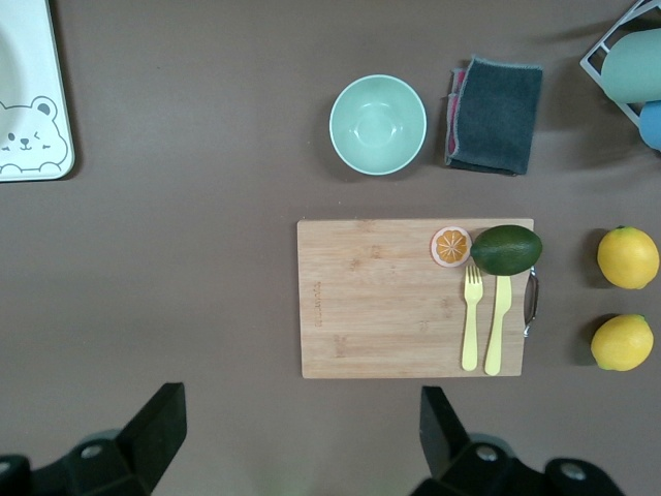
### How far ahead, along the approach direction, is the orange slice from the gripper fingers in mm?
393 millimeters

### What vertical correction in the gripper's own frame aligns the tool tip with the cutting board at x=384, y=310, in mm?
76 millimeters down

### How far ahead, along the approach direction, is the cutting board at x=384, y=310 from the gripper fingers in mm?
407 millimeters

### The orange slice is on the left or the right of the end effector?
right

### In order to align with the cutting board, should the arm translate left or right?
right

